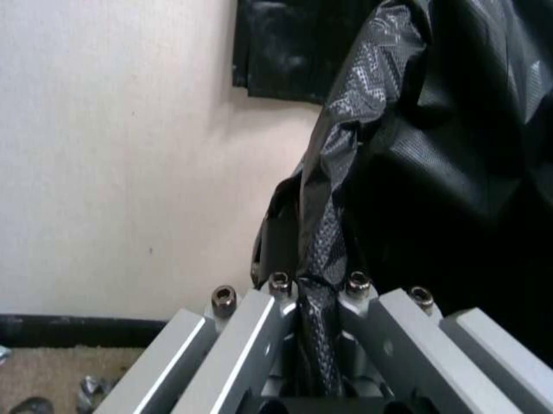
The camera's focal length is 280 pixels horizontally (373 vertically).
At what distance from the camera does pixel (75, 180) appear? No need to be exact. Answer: 35 centimetres
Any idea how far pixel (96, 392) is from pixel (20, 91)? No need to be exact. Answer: 33 centimetres
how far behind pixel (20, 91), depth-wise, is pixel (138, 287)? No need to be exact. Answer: 15 centimetres
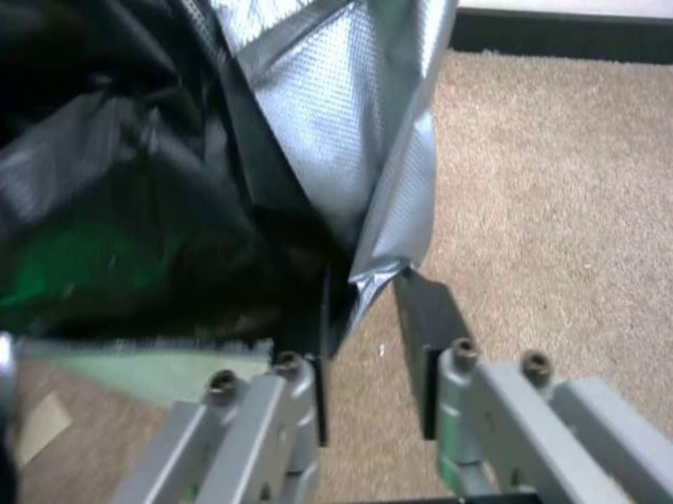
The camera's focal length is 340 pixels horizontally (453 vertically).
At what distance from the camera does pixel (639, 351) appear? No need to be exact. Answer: 35 centimetres
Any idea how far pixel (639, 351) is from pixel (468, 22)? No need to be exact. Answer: 41 centimetres
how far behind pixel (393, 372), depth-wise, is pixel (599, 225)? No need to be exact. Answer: 7 centimetres
